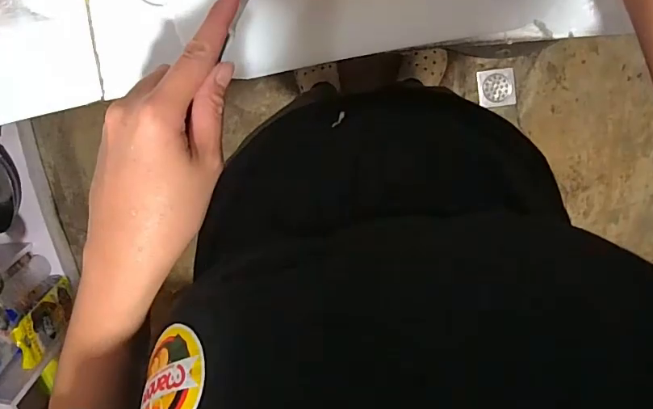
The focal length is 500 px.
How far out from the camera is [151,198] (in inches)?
9.34

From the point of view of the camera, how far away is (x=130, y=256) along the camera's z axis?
0.802 feet

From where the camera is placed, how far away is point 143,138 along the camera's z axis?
229 millimetres

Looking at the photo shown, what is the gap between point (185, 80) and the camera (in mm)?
238
